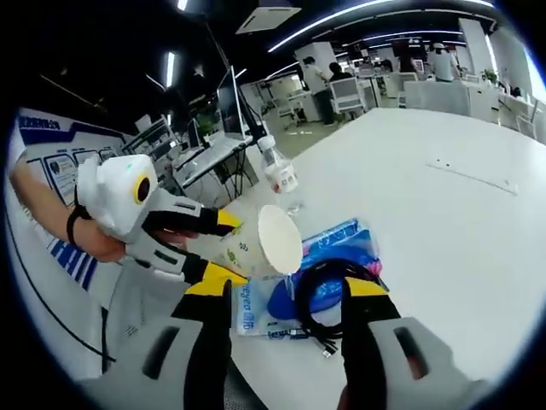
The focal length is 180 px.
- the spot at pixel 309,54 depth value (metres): 3.540
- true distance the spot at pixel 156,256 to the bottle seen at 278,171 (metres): 0.258
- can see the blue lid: no
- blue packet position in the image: 332,254
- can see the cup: yes
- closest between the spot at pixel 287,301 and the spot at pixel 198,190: spot at pixel 287,301
